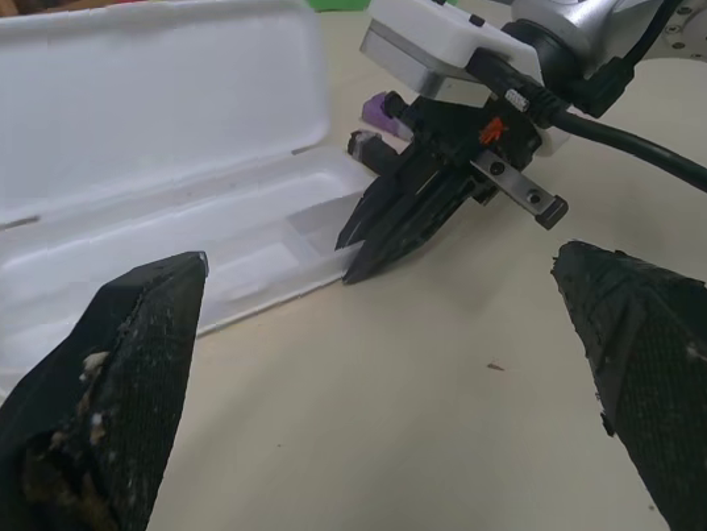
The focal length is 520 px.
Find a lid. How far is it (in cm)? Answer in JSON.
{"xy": [217, 83], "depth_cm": 28.8}
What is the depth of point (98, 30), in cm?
24.7
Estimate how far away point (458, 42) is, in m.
0.165
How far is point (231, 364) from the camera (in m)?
0.208
